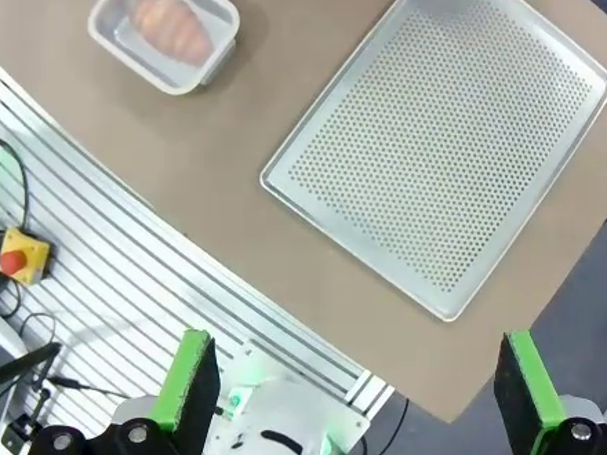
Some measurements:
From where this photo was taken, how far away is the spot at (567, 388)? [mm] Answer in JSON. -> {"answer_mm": 1445}
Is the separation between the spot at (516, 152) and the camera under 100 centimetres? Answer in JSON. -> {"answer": true}
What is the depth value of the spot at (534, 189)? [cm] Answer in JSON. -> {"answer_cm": 59.6}
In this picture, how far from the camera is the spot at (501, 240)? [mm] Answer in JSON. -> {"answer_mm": 604}
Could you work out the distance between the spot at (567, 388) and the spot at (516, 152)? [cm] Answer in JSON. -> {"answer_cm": 121.9}
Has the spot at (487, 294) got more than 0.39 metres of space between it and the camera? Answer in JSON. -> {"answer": true}
